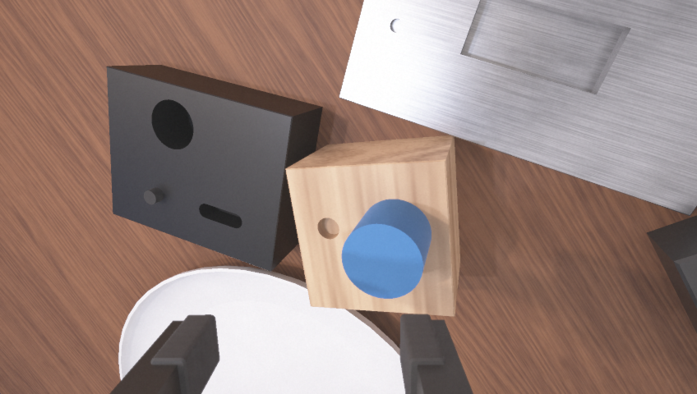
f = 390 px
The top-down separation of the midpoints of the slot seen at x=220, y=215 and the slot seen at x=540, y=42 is 17.9 cm.
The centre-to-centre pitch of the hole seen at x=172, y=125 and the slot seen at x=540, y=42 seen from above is 18.3 cm.
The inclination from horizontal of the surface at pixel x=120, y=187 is 0 deg.
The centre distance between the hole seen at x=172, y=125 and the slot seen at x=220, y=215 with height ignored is 5.5 cm.
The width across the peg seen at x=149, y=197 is 0.9 cm.
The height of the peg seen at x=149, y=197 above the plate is 0.6 cm.
